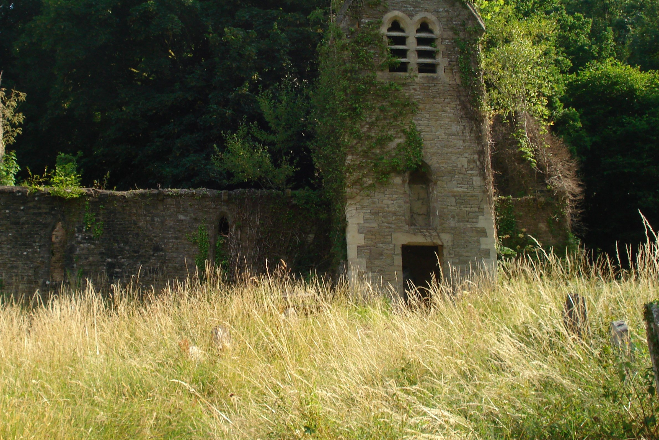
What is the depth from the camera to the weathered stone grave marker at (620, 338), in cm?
564.5
